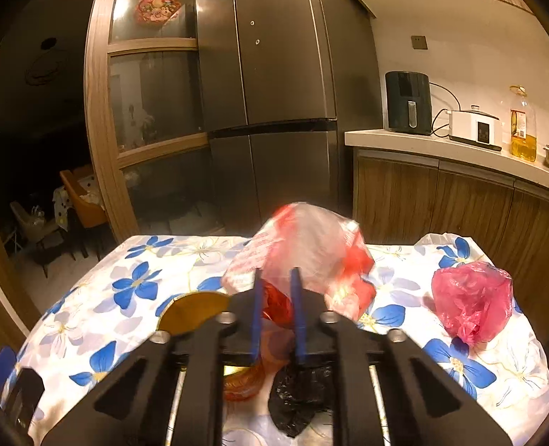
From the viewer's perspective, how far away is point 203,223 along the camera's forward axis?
127.9 centimetres

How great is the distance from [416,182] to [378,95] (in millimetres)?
631

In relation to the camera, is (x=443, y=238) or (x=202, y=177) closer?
(x=443, y=238)

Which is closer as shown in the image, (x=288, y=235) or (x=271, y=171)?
(x=288, y=235)

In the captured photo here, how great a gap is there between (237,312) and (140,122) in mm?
1130

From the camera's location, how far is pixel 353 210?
82.4cm

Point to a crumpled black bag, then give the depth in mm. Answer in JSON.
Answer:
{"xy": [299, 398], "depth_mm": 98}

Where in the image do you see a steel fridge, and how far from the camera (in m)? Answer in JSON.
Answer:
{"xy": [270, 97], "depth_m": 0.704}

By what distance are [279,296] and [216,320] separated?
1.69 inches

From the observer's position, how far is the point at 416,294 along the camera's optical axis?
0.23 m

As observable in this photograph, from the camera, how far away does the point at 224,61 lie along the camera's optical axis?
76.3cm

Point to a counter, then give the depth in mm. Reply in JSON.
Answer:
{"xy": [456, 150], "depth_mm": 459}

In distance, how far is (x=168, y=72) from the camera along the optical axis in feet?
2.82

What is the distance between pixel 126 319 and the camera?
0.697 ft

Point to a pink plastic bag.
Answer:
[471,299]

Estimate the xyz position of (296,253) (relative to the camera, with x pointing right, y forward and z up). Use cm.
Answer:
(1.2, 11.7, -1.6)

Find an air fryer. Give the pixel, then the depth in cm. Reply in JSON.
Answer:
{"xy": [407, 102], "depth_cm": 70.7}

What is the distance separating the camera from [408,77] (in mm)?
684

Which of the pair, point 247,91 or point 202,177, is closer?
point 247,91

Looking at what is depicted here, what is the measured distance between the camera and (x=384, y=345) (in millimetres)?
64

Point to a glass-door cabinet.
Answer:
[153,97]

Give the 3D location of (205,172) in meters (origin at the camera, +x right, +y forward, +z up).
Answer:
(-0.394, 1.198, 0.291)

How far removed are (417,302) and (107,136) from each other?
1.16 metres
